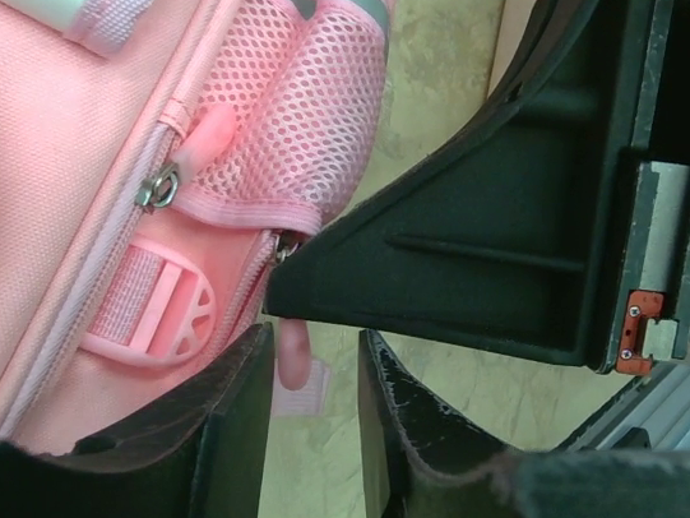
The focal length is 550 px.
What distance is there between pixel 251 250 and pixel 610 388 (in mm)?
416

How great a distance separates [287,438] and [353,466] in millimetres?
47

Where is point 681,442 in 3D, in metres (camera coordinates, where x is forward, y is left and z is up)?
(0.536, -0.328, -0.178)

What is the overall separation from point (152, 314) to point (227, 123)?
5.9cm

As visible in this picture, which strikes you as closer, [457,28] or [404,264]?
[404,264]

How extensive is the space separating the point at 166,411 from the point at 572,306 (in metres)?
0.10

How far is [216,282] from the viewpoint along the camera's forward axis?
0.17 metres

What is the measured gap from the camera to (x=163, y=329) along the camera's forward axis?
0.16 metres

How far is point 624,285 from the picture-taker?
0.12m

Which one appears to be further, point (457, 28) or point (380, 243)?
point (457, 28)

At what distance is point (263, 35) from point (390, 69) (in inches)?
7.26

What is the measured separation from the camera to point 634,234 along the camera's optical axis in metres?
0.12

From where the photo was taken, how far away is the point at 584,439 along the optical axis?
440 mm

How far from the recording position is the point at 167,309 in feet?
0.52

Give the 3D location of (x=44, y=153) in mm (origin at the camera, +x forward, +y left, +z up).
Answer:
(119, 66, 23)

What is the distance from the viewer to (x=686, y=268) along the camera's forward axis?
0.400 ft

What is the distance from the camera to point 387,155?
0.33 meters

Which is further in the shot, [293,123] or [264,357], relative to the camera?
[293,123]

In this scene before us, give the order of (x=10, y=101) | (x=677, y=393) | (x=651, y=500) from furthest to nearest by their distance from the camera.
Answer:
(x=677, y=393) > (x=10, y=101) > (x=651, y=500)

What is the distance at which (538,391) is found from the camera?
407 mm

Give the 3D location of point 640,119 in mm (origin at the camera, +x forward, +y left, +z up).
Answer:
(124, -67, 32)

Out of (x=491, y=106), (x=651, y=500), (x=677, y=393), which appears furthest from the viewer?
(x=677, y=393)

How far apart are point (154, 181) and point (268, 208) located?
0.03m
